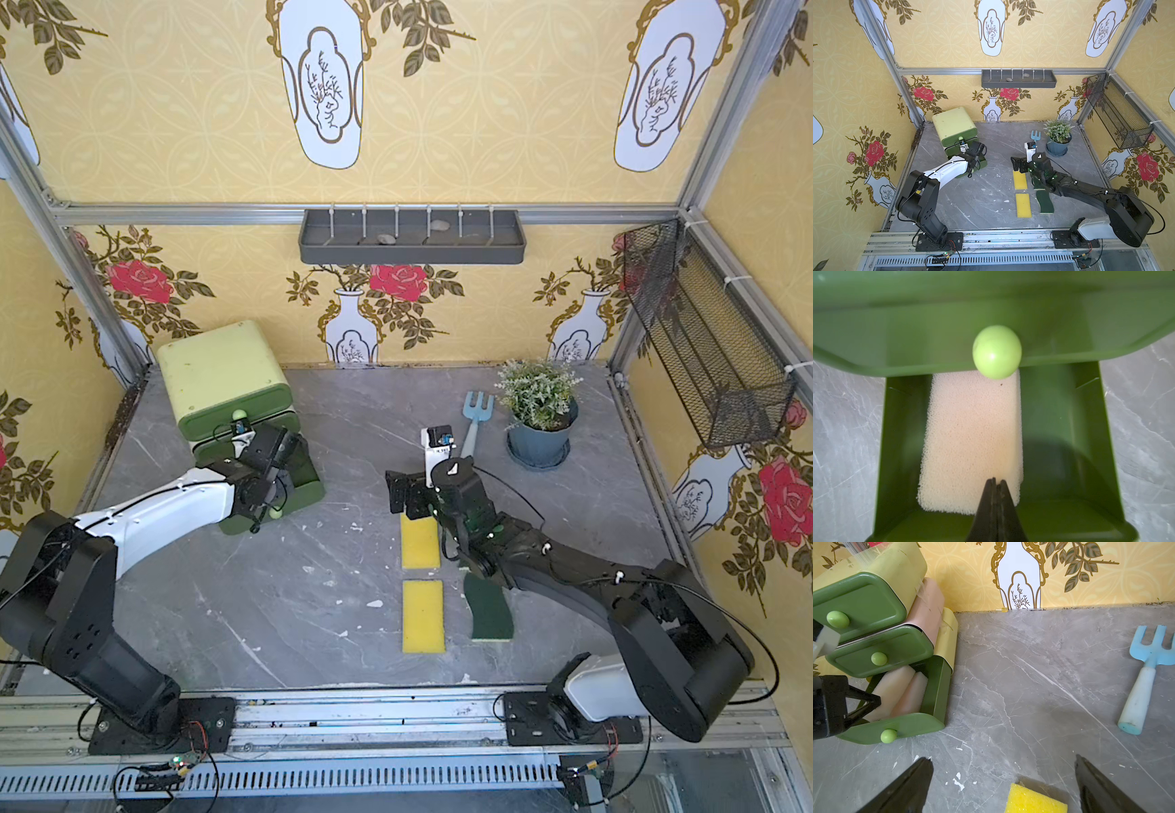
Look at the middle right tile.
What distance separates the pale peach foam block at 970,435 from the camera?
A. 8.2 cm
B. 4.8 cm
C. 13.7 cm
C.
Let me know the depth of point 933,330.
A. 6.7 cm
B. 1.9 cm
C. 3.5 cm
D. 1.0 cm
A.
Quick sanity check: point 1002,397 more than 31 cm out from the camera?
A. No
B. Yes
A.
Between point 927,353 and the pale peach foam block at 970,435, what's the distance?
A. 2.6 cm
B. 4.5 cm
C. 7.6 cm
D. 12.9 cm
C.
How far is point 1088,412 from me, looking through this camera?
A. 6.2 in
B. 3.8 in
A.
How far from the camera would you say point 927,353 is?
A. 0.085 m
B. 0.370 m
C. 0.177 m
A.
